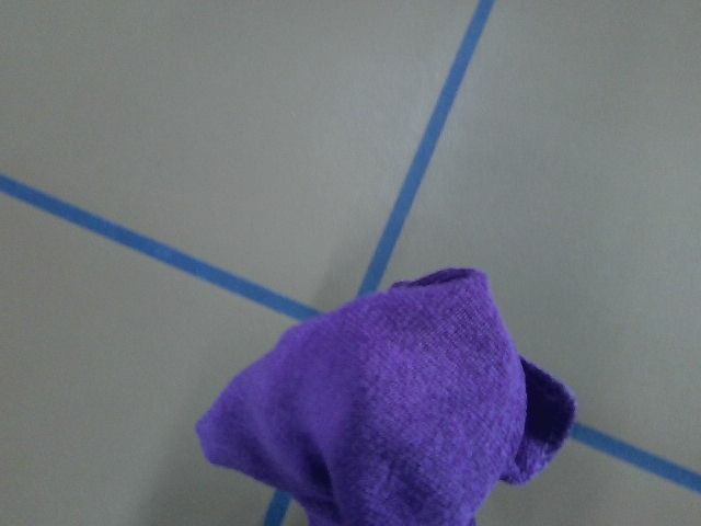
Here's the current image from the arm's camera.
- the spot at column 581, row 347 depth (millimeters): 295
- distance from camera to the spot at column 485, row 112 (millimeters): 329
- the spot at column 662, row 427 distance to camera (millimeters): 285
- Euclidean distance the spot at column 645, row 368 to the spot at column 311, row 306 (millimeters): 197
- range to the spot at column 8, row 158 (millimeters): 311
